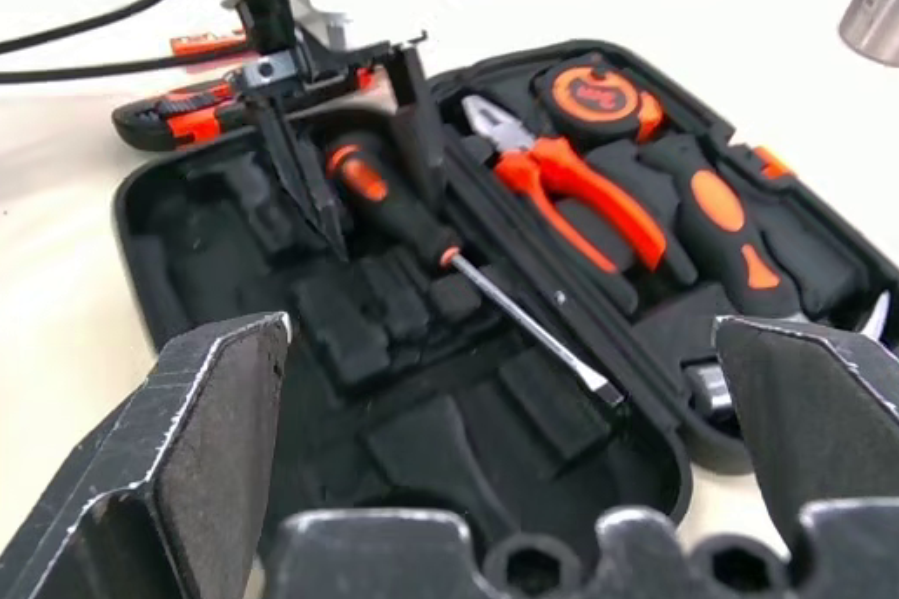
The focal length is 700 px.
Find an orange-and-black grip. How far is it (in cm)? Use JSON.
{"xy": [594, 105], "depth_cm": 35.6}
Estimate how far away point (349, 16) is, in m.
0.215
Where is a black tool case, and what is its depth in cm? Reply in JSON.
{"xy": [424, 404], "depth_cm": 25.0}
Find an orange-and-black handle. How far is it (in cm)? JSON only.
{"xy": [715, 227], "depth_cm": 30.8}
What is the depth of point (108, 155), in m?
0.346
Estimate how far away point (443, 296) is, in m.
0.276
